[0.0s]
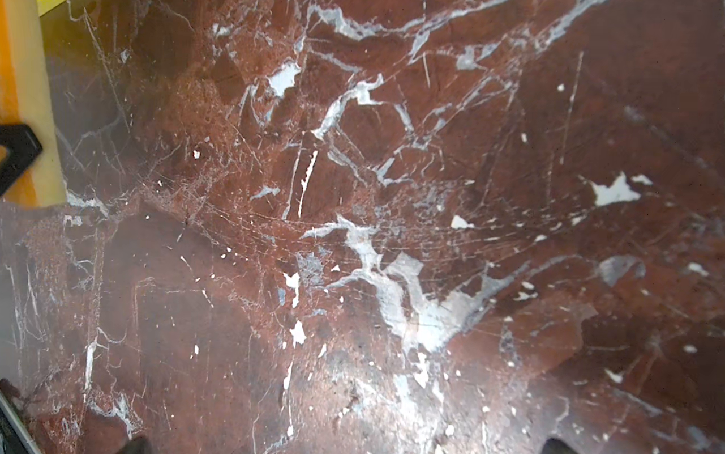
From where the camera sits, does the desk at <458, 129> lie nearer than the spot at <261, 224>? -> Yes.
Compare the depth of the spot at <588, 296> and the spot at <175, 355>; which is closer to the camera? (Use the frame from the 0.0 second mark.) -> The spot at <588, 296>.
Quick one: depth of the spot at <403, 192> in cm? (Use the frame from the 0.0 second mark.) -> 16.6 cm.
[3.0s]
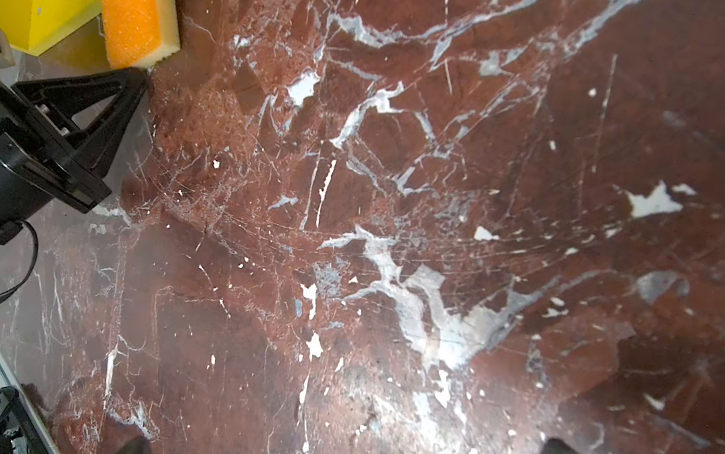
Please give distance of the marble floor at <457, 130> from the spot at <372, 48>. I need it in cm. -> 5.9 cm.
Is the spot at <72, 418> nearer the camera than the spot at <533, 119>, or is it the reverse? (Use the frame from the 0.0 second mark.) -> The spot at <533, 119>.
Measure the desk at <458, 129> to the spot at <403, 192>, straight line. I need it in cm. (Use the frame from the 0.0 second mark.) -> 3.2 cm.
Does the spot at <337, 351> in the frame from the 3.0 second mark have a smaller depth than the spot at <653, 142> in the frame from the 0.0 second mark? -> No.
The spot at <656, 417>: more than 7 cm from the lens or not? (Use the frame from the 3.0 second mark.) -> Yes.
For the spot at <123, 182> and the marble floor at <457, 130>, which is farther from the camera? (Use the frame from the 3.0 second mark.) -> The spot at <123, 182>.
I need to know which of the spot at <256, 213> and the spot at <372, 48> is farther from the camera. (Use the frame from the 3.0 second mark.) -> The spot at <256, 213>.
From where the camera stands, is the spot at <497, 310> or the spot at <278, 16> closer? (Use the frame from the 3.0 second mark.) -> The spot at <497, 310>.
